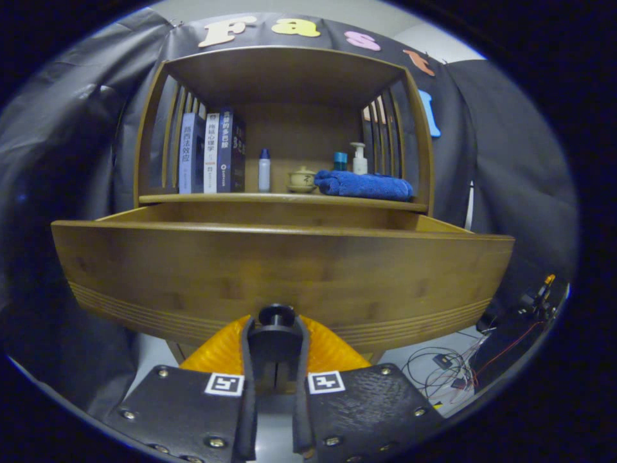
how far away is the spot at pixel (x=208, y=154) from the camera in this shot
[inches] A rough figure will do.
Somewhere near 18 inches.
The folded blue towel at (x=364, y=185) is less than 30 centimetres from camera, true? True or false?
false
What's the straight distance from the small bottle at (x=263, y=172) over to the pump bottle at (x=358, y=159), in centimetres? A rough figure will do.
Looks like 28 centimetres.
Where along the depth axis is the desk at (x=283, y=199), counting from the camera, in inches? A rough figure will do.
Depth: 13 inches.
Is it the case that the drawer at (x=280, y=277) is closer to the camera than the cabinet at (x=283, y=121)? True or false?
true
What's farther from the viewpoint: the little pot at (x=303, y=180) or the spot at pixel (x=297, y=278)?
The little pot at (x=303, y=180) is more distant.
